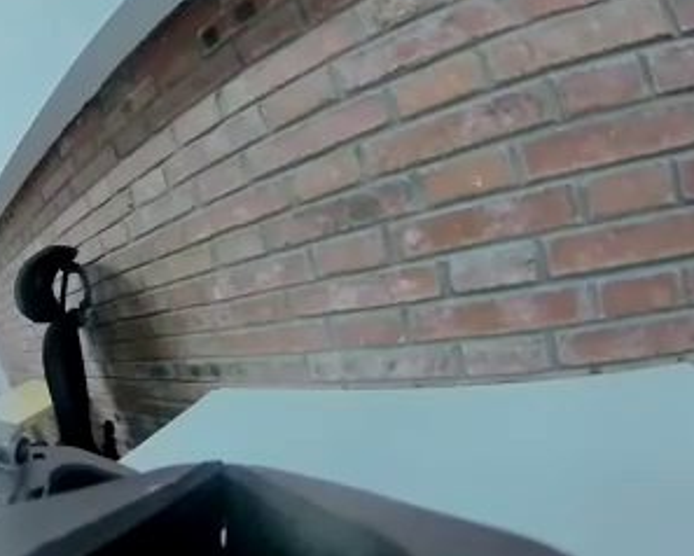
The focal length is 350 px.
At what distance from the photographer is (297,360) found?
0.581 m

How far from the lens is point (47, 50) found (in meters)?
0.422

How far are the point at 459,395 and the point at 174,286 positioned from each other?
543mm

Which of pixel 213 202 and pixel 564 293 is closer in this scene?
pixel 564 293

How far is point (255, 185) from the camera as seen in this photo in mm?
526

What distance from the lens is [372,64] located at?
42.3cm

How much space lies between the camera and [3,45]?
461 mm

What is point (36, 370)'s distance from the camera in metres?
1.091

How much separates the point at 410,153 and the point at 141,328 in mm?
677

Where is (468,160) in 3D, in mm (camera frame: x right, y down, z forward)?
(147, -138, 420)

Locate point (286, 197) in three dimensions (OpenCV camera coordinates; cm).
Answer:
(-8.6, -12.0, 51.3)

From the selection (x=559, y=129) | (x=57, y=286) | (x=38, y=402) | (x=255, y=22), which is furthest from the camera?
(x=38, y=402)

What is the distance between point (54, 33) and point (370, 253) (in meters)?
0.655

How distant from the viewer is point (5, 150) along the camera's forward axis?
1.807 ft

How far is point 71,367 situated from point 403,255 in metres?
0.627

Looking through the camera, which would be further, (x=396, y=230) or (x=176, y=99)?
(x=176, y=99)

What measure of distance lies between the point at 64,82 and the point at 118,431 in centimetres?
101.7

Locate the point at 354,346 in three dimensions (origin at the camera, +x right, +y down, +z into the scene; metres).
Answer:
(0.012, 0.104, 0.537)

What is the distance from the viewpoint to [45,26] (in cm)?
40.9

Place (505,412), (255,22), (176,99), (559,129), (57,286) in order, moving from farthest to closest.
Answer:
(57,286) > (176,99) > (255,22) > (505,412) > (559,129)

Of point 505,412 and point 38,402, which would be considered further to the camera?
point 38,402

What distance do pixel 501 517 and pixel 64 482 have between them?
1.132 feet

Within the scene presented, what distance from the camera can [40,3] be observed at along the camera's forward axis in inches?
15.65
